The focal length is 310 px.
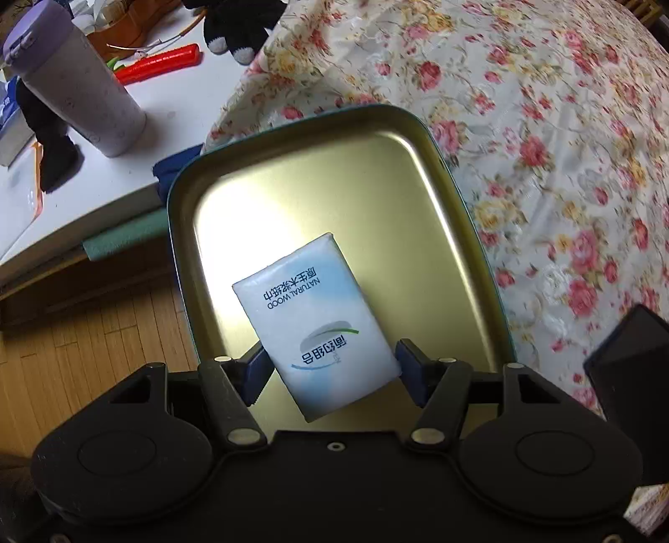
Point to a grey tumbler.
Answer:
(75,84)

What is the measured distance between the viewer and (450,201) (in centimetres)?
21.5

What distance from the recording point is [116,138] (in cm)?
21.9

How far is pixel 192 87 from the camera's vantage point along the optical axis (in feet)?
0.830

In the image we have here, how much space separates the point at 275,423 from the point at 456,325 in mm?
150

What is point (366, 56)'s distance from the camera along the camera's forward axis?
0.232 m

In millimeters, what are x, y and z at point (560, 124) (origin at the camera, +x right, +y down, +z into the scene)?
(165, -110, 167)

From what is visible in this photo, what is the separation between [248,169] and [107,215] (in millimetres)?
168

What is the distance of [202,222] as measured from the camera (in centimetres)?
22.4

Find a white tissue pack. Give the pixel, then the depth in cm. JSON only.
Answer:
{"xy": [316, 321], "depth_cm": 12.4}

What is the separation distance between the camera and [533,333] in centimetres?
17.7

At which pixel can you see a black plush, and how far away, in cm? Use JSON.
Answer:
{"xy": [233, 24], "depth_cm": 24.8}

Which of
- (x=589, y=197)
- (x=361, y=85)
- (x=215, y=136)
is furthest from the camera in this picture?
(x=361, y=85)

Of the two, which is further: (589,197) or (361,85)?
(361,85)

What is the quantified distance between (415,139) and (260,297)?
17.6 cm

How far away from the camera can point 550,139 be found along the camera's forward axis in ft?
0.551

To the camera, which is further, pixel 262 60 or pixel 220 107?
pixel 220 107

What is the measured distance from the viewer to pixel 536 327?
17.5 centimetres

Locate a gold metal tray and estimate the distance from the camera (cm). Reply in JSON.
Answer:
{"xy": [409, 200], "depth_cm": 22.7}

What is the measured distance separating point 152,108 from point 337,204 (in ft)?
0.745

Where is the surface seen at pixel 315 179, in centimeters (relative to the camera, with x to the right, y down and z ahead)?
(-1.7, -7.1, 23.0)
